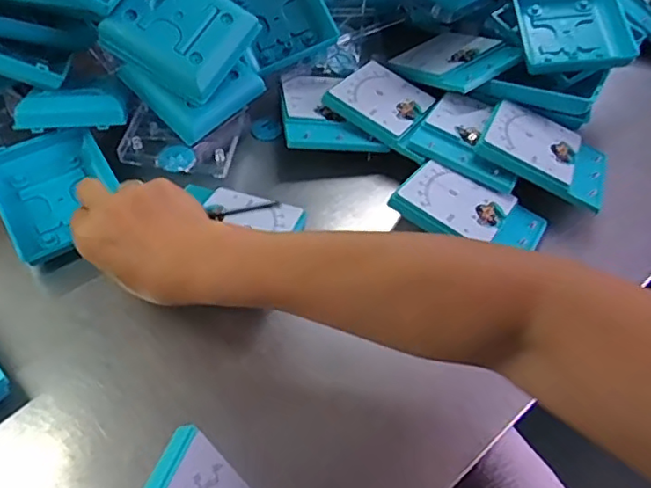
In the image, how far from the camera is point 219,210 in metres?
0.470

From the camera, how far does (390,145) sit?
52.0 cm

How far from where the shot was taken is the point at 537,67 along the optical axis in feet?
1.800

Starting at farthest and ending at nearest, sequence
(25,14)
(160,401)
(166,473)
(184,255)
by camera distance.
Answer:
(25,14)
(160,401)
(184,255)
(166,473)

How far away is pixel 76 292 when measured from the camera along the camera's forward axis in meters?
0.440

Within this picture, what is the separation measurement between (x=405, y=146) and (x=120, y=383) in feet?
1.016

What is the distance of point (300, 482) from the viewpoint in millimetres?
386

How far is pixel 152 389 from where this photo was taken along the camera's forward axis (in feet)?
1.312

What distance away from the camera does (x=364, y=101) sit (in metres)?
0.527

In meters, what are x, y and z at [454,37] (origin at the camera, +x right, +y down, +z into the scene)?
(0.144, -0.237, 0.641)

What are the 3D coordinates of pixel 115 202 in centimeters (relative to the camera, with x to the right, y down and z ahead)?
(-14.4, -2.9, 37.3)

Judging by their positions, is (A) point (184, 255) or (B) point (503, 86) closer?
(A) point (184, 255)

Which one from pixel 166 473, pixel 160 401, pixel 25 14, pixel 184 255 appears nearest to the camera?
pixel 166 473

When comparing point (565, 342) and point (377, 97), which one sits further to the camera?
point (377, 97)

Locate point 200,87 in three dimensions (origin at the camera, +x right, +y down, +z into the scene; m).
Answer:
(-0.108, -0.134, 0.463)

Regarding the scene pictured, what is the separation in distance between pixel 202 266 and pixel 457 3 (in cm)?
38.5

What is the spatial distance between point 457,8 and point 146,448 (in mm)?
485

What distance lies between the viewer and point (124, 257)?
35.6 centimetres

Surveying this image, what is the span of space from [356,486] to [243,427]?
0.275 ft

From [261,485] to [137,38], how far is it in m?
0.357

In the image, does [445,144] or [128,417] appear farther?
[445,144]

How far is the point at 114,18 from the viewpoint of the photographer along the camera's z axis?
45.0cm

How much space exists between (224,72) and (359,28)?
214 mm
